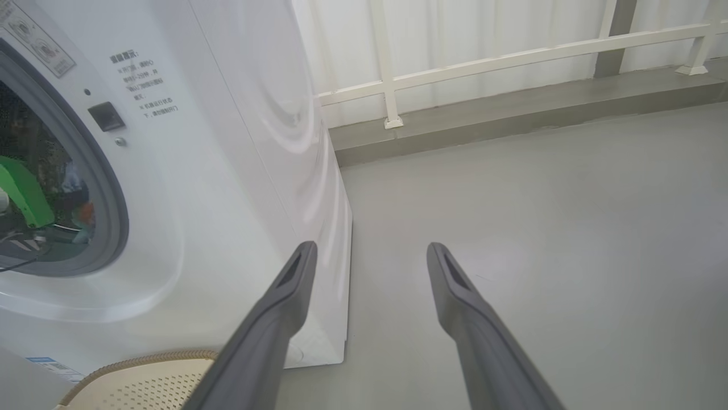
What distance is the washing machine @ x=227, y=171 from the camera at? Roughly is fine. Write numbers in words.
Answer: Two hundred forty-eight millimetres.
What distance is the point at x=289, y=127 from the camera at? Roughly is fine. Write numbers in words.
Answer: Four hundred one millimetres.
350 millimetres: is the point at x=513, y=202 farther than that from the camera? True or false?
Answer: True.
